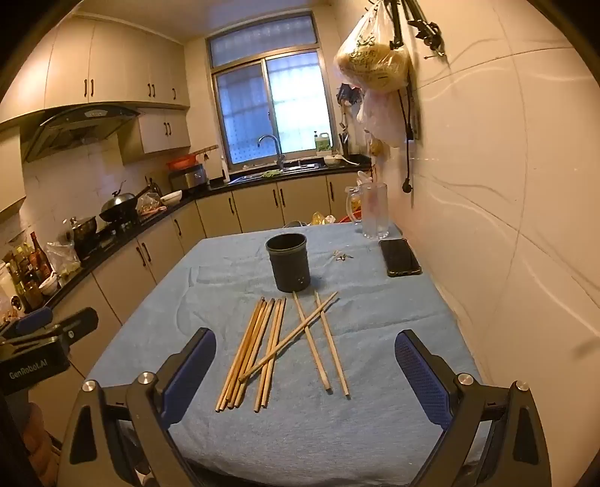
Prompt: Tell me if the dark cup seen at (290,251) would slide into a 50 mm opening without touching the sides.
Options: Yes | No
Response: No

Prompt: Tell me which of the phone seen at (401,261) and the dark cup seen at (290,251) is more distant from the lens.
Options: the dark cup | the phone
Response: the phone

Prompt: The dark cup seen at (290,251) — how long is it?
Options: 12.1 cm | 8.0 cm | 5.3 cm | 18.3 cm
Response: 12.1 cm

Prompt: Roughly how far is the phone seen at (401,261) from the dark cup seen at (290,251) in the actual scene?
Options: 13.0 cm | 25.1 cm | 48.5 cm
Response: 25.1 cm

